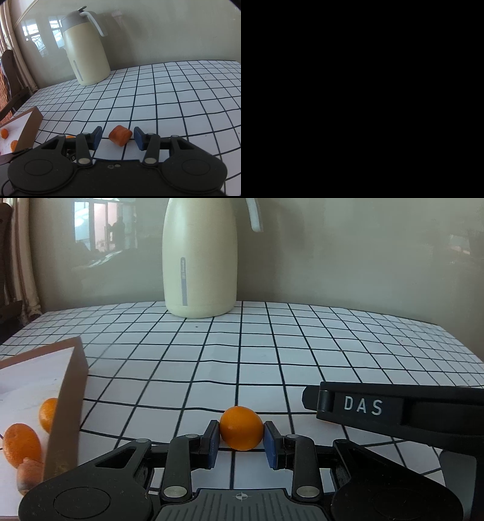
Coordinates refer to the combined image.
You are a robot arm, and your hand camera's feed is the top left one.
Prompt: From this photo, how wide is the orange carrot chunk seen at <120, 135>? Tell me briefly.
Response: 1.1 in, roughly.

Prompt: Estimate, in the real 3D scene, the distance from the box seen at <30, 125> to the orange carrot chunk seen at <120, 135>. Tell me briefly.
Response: Roughly 9.6 in in a straight line.

